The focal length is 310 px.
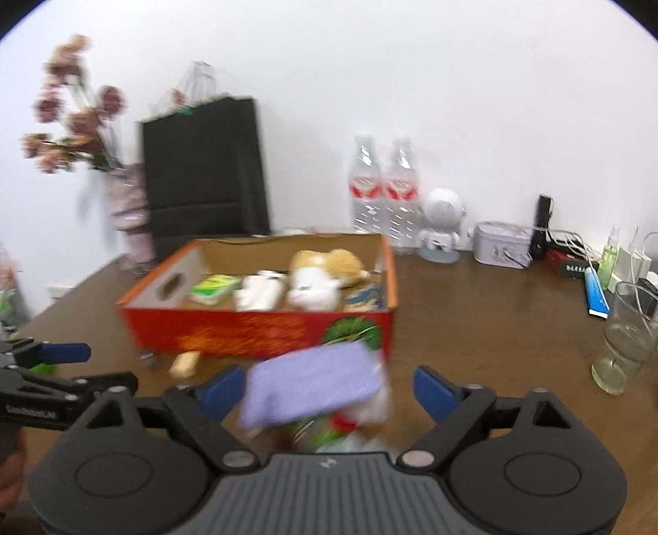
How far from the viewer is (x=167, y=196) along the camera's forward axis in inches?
20.73

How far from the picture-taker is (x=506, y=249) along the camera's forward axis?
0.488 metres

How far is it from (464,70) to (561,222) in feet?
1.200

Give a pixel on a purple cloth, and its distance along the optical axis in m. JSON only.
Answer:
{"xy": [313, 381], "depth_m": 0.215}

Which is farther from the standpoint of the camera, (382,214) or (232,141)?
(382,214)

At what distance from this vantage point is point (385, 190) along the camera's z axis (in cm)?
51.0

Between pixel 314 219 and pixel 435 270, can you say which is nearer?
pixel 435 270

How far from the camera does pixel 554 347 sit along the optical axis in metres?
0.301

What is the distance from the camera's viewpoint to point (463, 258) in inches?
21.27

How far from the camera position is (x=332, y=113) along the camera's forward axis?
503 mm

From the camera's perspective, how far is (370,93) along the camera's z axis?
46.9 centimetres

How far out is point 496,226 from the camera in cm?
51.1

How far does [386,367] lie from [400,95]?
0.472 metres

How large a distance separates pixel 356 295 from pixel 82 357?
0.336 metres

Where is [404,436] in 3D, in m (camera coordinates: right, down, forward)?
(0.062, 0.117, 0.232)

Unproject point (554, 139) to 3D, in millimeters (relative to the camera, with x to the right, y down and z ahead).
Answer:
(441, -310, 423)

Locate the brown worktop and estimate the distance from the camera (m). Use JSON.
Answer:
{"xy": [473, 321], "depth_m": 0.366}

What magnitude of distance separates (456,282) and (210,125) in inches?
19.62

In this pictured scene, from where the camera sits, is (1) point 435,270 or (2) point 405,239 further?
(2) point 405,239
